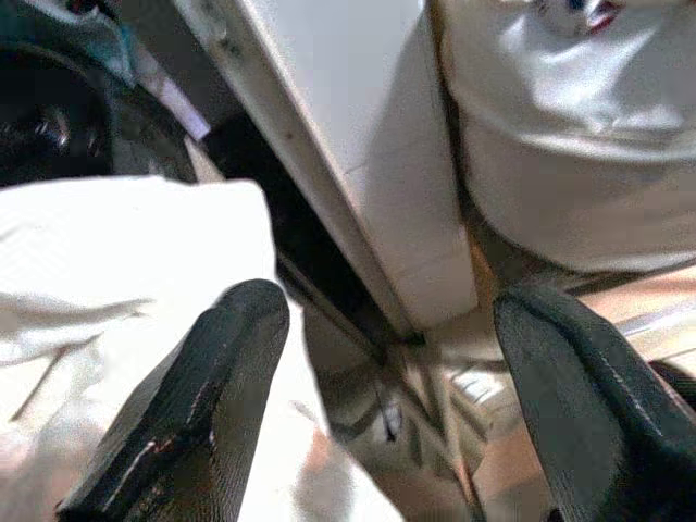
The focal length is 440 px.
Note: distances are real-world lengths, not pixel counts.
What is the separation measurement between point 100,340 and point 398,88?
1.294ft

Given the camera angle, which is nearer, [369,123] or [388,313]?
[369,123]

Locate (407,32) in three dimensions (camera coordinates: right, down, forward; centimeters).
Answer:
(5.1, -21.2, 40.9)

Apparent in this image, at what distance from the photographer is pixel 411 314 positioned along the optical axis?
95.4 centimetres

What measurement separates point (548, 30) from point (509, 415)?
722 millimetres

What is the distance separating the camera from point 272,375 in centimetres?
9.7

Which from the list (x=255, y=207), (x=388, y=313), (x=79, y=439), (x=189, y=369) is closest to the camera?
(x=189, y=369)

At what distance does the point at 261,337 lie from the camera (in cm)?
8.5

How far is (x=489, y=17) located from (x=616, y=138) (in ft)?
0.455

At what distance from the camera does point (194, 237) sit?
0.571ft

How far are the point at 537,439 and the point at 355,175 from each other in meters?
0.479

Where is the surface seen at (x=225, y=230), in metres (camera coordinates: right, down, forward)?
(-0.055, -0.013, 0.192)

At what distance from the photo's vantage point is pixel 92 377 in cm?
13.9

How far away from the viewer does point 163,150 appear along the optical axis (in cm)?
24.1

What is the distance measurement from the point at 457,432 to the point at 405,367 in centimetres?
15.8

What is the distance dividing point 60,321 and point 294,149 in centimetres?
37.2

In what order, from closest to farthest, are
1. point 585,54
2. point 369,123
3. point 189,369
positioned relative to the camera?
1. point 189,369
2. point 585,54
3. point 369,123

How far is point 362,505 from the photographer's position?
0.151 meters

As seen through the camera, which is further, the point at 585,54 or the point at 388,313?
the point at 388,313

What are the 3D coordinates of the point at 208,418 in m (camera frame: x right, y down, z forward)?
(-0.020, 0.022, 0.061)

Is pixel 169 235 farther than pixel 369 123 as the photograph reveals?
No

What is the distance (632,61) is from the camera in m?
0.317

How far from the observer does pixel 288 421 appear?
15.1 centimetres
